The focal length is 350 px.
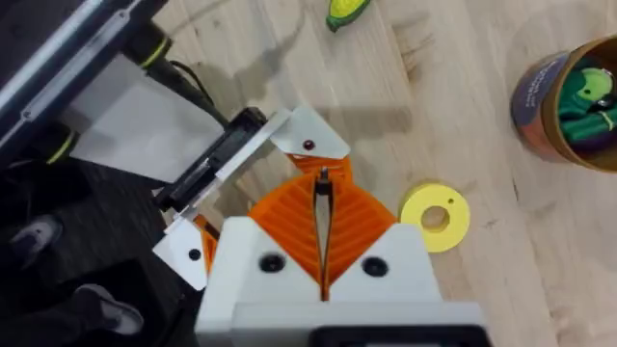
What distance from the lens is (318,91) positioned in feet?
1.440

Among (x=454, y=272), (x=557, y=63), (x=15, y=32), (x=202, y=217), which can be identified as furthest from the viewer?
(x=454, y=272)

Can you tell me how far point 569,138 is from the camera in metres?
0.391

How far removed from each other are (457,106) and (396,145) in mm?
89

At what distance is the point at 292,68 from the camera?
0.435 metres

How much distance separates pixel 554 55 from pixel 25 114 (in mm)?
499

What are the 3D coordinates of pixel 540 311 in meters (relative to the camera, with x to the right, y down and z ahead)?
(0.314, 0.199, 0.485)

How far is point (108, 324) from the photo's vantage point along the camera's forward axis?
1441 mm

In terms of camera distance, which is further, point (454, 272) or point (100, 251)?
point (100, 251)

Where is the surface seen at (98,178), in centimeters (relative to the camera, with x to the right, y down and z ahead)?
(-80.5, 4.2, 132.7)

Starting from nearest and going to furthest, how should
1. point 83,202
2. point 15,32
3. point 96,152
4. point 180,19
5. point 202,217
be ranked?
1. point 15,32
2. point 96,152
3. point 202,217
4. point 180,19
5. point 83,202

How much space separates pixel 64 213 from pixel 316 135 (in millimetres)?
1460

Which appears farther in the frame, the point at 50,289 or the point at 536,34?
the point at 50,289

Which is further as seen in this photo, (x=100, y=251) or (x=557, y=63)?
(x=100, y=251)

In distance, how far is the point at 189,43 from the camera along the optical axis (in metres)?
0.430

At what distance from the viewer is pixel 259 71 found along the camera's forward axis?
1.428 ft

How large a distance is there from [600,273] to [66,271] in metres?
1.669

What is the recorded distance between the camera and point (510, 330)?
19.25 inches

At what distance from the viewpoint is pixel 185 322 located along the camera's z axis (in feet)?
1.260

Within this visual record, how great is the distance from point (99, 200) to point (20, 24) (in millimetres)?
1407

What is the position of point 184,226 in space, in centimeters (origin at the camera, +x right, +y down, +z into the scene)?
(-10.1, 4.7, 27.8)

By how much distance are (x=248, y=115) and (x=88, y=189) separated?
1.352m

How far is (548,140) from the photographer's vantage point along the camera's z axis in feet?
1.227
